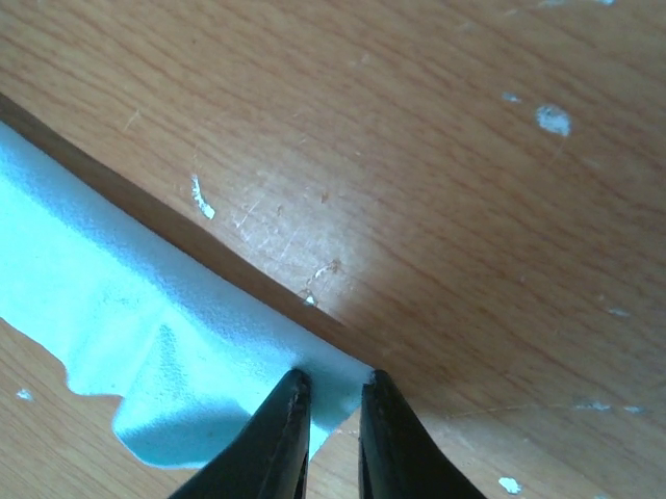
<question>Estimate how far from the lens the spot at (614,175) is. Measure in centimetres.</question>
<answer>Approximately 6.7 centimetres.</answer>
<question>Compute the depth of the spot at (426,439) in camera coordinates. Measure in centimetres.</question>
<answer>That's 6.2 centimetres.</answer>
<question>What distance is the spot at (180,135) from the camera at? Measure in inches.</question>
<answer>I'd say 3.6 inches.</answer>
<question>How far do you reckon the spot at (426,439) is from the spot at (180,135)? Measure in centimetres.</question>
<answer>roughly 7.8 centimetres</answer>
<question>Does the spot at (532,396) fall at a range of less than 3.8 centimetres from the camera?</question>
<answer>No.</answer>
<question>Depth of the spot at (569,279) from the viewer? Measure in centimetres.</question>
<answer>Roughly 7.4 centimetres from the viewpoint.</answer>
